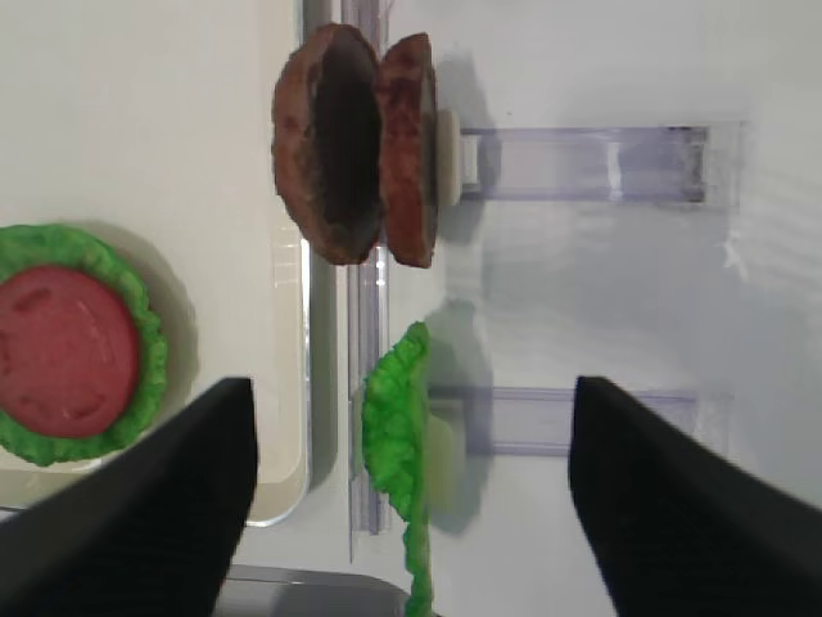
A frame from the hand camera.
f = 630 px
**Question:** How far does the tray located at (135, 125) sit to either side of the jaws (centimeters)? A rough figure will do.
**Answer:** I'd say 14 centimeters to the left.

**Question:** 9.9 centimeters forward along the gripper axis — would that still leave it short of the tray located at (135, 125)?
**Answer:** Yes.

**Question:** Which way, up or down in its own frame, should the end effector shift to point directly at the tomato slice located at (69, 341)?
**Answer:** It's down.

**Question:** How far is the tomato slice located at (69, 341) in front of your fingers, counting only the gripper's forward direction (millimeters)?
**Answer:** About 164 millimeters.

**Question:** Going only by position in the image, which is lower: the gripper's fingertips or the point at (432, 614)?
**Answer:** The point at (432, 614) is lower in the image.

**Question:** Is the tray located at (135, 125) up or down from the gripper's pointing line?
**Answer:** Move the gripper up.

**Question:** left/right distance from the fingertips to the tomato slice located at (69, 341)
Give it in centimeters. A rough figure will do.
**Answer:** Around 16 centimeters to the left.

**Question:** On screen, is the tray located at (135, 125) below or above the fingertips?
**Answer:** The tray located at (135, 125) appears above the fingertips in the image.

